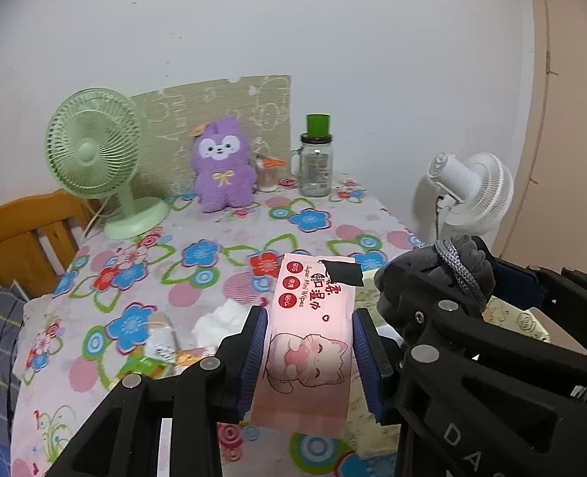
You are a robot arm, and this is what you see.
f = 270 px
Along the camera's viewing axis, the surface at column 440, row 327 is 6.7 cm out.
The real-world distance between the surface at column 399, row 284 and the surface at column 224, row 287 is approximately 30.7 cm.
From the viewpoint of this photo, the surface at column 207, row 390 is 6.5 cm away.
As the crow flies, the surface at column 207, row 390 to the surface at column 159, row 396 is 1.7 cm.
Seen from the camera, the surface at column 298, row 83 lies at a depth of 59.2 cm.
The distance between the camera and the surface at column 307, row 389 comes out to 9.7 cm.
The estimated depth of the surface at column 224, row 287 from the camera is 37.5 cm.
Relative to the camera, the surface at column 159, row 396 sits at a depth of 6.4 cm.
